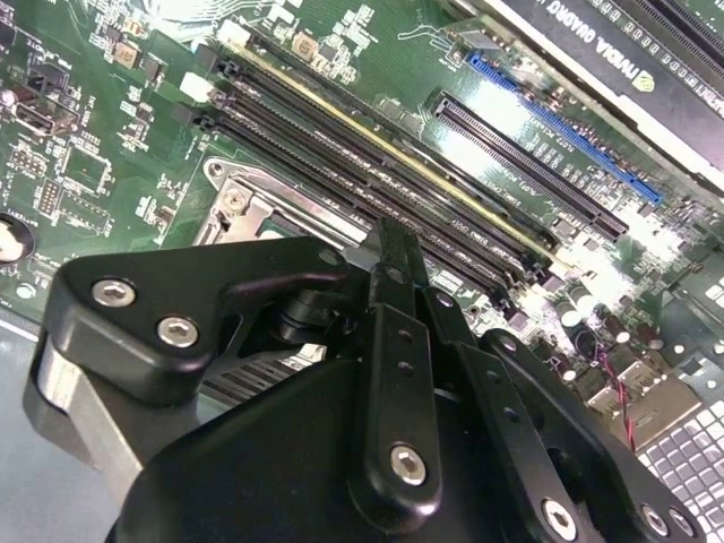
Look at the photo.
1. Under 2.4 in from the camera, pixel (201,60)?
No.
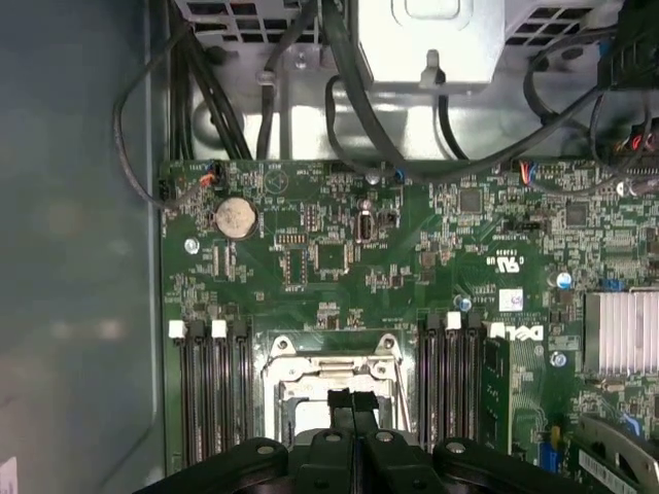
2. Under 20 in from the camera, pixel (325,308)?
Yes.
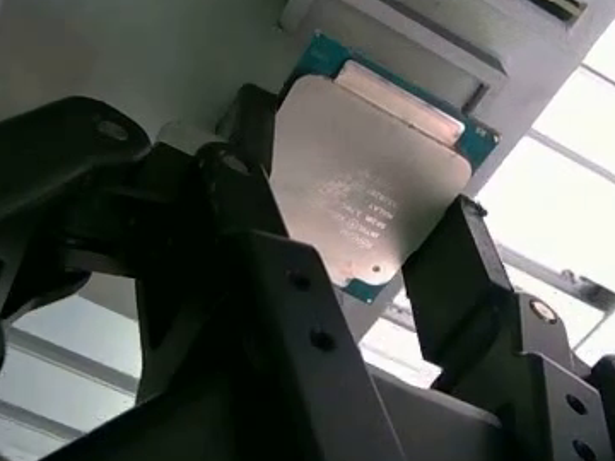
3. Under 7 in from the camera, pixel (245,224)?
Yes.
